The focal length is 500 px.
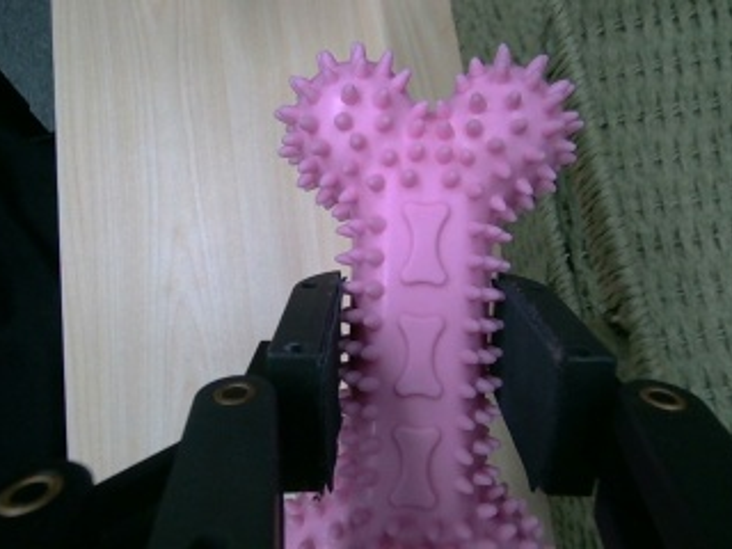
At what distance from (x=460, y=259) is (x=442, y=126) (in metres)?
0.025

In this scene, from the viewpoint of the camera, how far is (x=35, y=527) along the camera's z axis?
1.96 inches

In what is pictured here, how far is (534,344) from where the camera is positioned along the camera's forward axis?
0.258ft

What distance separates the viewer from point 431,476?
3.28 inches

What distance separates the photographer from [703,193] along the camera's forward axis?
263mm

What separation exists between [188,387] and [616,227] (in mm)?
240

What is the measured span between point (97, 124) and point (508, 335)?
0.299 meters

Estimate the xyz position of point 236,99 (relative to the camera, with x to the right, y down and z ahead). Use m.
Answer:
(-0.077, -0.104, 0.296)

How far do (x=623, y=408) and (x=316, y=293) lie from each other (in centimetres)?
5.2

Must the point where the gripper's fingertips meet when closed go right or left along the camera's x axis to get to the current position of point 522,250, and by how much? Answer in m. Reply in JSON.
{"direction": "right", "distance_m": 0.072}

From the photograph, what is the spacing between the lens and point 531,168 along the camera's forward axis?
9.2 centimetres

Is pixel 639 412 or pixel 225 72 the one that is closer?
pixel 639 412

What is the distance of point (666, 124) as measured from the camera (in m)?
0.271

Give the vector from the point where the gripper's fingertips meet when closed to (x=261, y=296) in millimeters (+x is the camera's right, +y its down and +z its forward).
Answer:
(-66, 5, 159)

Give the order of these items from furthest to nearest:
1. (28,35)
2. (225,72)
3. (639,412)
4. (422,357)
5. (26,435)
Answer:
(28,35) → (26,435) → (225,72) → (422,357) → (639,412)

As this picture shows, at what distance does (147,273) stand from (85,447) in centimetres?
9.7

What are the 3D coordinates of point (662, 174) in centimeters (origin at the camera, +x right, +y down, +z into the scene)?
(16.0, -5.4, 26.6)

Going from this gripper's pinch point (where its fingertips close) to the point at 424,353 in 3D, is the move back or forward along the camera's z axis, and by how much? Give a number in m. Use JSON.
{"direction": "back", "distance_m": 0.025}

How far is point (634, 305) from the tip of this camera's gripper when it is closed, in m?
0.187

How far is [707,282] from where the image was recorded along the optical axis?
254 millimetres

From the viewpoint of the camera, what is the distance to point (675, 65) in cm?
27.8

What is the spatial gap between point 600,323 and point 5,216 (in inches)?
15.54

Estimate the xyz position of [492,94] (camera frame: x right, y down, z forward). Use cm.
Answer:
(2.3, -3.3, 9.1)

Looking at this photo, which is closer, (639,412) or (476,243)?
(639,412)

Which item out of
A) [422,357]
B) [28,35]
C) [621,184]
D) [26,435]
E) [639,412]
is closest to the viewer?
[639,412]

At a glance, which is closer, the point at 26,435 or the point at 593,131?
the point at 593,131

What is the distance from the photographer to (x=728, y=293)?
252mm
